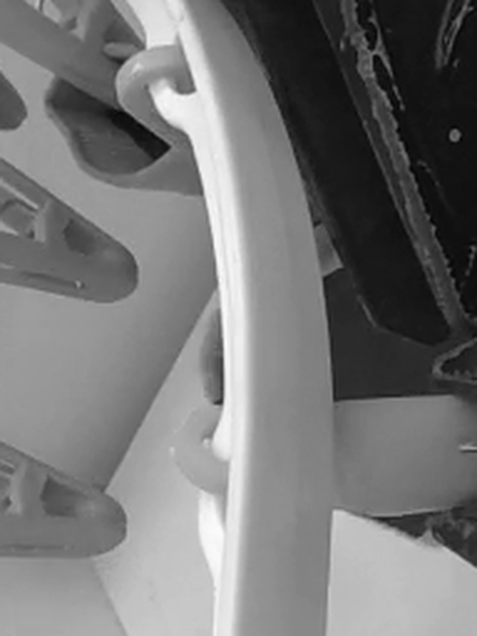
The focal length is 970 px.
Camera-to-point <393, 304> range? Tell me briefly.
149 millimetres.
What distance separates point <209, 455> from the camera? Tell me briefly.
I'd say 106 millimetres.
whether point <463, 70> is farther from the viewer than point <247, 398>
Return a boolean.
True
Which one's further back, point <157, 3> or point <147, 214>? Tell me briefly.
I'd go with point <147, 214>.
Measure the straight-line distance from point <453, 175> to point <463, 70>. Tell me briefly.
~13 millimetres
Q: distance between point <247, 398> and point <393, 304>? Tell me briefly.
Roughly 53 millimetres.
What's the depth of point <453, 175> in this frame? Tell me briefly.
It's about 126 millimetres away.
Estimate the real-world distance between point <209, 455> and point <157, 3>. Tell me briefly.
Just about 73 millimetres.
